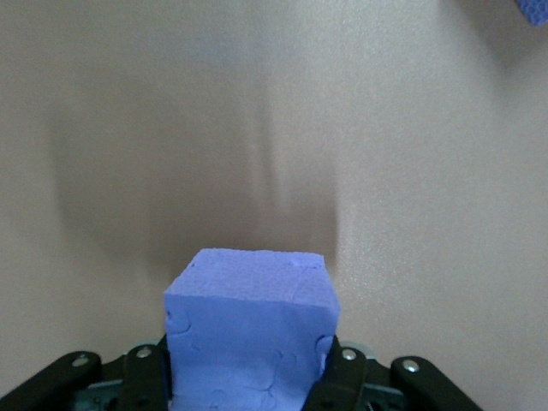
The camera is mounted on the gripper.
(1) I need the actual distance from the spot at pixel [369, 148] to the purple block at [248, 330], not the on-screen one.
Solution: A string stretched from the spot at pixel [369, 148] to the purple block at [248, 330] would measure 4.2 inches.
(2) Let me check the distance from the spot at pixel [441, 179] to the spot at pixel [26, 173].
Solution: Straight-line distance, the spot at pixel [441, 179] to the spot at pixel [26, 173]: 8.5 inches.
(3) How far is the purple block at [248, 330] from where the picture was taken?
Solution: Looking through the camera, the purple block at [248, 330] is about 4.3 inches away.
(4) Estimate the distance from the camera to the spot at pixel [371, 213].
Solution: The distance between the lens and the spot at pixel [371, 213] is 6.8 inches.
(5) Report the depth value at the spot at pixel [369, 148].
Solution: The z-distance from the camera to the spot at pixel [369, 148] is 6.6 inches.
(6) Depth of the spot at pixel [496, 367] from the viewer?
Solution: Seen from the camera, the spot at pixel [496, 367] lies at a depth of 7.3 inches.
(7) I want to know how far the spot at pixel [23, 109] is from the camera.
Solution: The distance from the camera to the spot at pixel [23, 109] comes out to 6.6 inches.
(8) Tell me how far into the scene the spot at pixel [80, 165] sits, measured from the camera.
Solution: The distance from the camera to the spot at pixel [80, 165] comes out to 6.7 inches.
